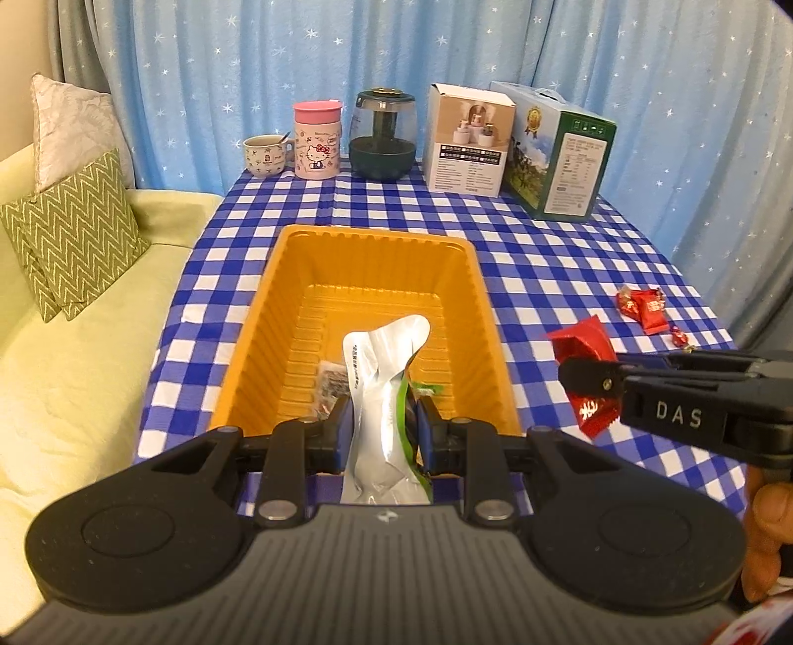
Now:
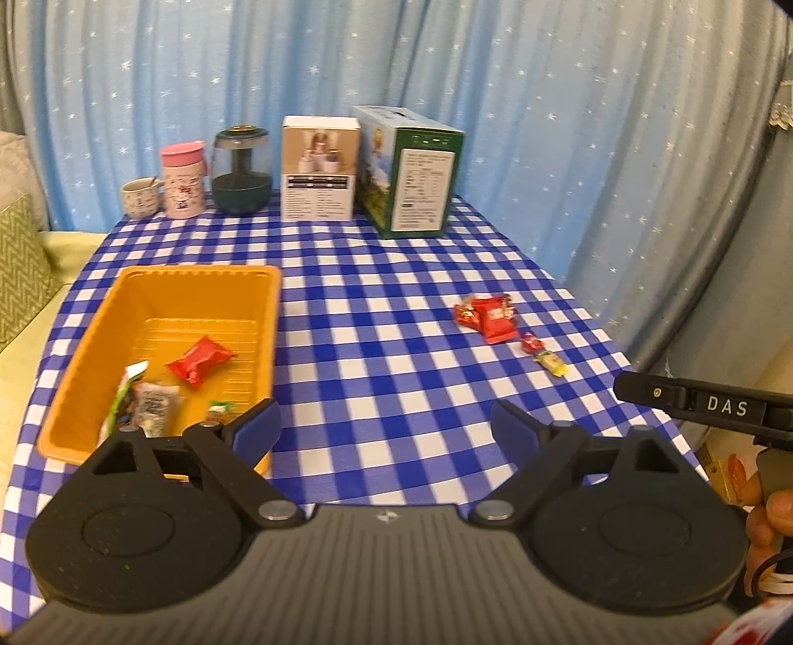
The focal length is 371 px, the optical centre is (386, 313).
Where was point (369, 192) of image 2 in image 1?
[519, 171]
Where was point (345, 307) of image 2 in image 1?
[521, 286]
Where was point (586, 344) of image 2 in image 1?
[715, 342]
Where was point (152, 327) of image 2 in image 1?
[316, 294]
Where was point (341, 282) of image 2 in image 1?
[510, 260]
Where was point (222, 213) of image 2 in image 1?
[361, 177]
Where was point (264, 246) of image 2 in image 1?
[420, 215]
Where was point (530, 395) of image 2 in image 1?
hidden
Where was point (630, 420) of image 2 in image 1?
hidden
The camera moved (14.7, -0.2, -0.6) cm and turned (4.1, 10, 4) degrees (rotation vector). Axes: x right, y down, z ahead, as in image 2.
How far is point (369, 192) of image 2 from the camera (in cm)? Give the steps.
Match in image 1: (519, 171)
Lens distortion: too large to triangulate
Depth by eye ~ 67.6 cm
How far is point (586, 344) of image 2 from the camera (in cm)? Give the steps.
Match in image 1: (715, 342)
Lens distortion: too large to triangulate
Depth by eye ~ 50.1 cm
